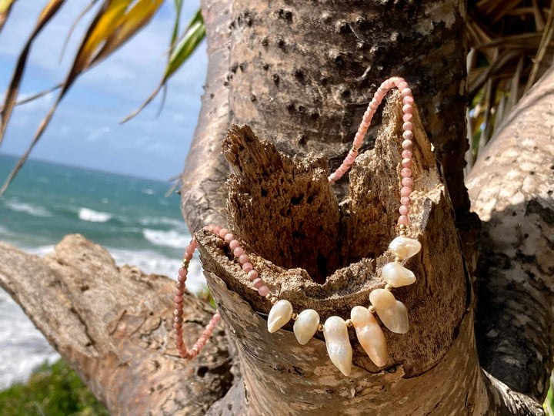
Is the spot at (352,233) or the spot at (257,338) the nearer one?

the spot at (257,338)

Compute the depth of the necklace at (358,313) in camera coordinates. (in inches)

~12.0 inches

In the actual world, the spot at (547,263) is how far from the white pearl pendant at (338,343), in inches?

~8.2 inches

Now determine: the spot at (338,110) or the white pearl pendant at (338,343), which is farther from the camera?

the spot at (338,110)

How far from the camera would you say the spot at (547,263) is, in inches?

~17.9 inches

